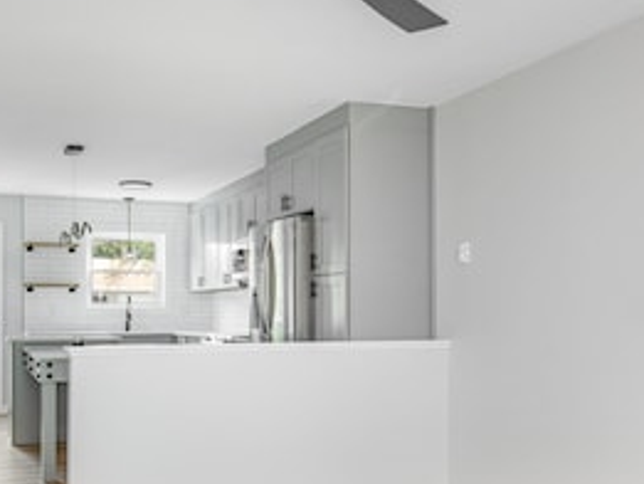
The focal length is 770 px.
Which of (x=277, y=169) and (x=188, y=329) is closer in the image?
(x=277, y=169)

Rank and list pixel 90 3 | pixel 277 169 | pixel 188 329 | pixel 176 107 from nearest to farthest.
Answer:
pixel 90 3
pixel 176 107
pixel 277 169
pixel 188 329

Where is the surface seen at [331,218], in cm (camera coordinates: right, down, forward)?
(5, -13, 480)

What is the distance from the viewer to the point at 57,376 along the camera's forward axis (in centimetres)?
442

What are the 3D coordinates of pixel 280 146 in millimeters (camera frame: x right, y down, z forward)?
(-315, -658, 5564)

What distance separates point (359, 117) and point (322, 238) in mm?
779

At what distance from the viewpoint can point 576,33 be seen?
12.0 feet

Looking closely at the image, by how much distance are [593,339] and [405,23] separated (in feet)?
5.68

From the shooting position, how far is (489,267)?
4262 millimetres

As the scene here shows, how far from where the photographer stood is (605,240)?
3.56 m

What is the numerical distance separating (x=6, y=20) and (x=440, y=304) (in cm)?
280

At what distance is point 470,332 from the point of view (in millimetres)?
4366

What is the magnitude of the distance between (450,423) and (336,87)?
6.58ft

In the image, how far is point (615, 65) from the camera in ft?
11.8

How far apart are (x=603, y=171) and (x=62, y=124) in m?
3.30

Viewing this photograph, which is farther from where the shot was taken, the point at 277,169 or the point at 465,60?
the point at 277,169

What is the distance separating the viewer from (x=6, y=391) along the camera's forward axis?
7.60 metres

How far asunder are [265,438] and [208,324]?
4.57 m

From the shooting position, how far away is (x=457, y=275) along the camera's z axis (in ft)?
14.8

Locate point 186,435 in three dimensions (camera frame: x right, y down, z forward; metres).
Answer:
(-0.71, 1.00, 3.84)

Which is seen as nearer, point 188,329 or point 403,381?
point 403,381

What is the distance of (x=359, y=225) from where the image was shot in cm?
461

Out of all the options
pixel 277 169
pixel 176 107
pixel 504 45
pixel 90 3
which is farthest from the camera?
pixel 277 169
